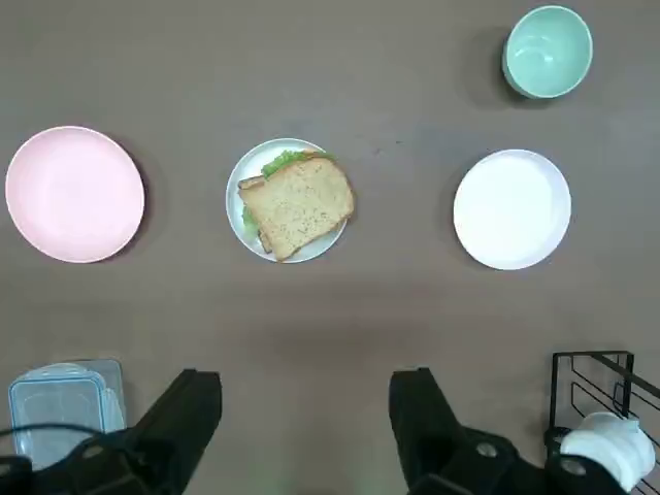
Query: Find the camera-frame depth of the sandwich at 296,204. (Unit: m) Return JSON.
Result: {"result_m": 0.551}
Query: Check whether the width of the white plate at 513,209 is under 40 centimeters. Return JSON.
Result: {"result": true}
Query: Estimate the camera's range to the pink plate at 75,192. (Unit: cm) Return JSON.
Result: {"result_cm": 59.8}
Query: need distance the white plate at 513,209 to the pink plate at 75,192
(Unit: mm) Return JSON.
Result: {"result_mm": 671}
